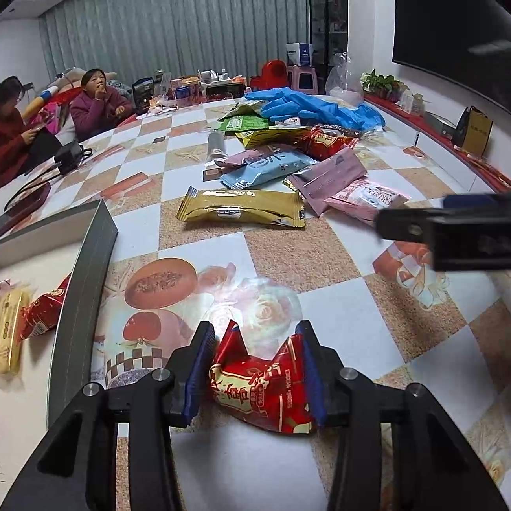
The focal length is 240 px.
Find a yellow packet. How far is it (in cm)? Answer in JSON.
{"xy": [258, 206], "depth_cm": 17.5}
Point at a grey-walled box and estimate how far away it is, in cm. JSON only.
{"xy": [75, 240], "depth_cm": 17.9}
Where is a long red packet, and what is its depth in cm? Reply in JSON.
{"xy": [263, 392], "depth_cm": 8.9}
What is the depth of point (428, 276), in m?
0.142
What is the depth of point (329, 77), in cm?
157.2
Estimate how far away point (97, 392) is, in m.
0.061
